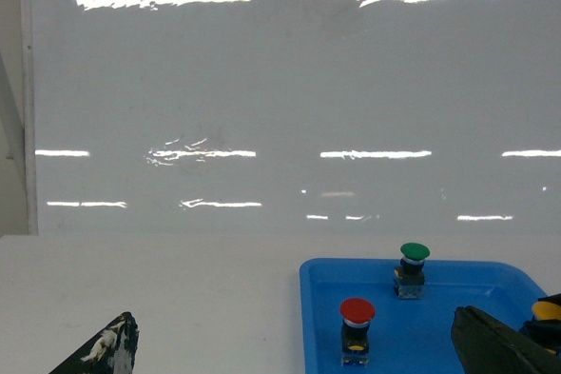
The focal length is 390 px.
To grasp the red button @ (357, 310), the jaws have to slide right.
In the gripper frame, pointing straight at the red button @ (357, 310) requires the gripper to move down.
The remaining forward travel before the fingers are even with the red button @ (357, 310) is 24.1 centimeters.
